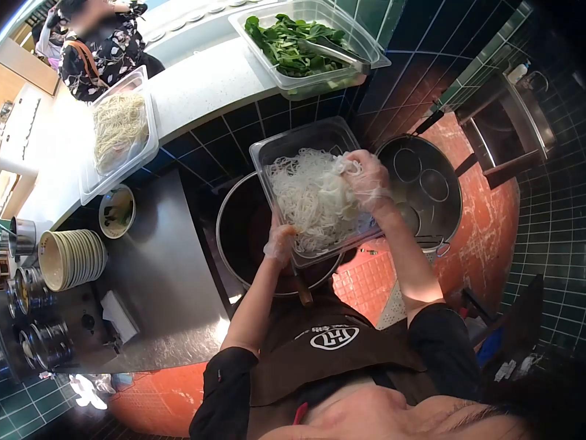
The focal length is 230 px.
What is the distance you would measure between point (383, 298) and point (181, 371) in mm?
1504

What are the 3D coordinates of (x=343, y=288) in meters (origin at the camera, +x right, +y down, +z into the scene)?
(0.316, 0.417, 1.317)

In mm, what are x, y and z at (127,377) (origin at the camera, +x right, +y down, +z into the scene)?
(-1094, 1043, 901)

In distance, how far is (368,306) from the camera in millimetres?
1298

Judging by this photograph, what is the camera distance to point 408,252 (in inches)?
14.05

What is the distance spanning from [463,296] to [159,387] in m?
2.46

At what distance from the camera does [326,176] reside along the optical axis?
0.45 metres

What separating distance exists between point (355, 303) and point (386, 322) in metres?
0.27

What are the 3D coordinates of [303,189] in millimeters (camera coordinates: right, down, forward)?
(27, -75, 553)

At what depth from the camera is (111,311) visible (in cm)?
51.4

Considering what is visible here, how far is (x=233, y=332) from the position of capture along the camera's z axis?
1.316 ft

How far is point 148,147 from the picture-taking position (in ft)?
1.20

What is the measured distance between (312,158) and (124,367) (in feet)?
3.24

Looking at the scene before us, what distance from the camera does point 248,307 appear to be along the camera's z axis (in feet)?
1.41

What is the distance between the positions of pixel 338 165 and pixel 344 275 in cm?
104.3

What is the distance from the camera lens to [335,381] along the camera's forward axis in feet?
0.71

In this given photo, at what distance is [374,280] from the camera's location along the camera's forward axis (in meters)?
1.32
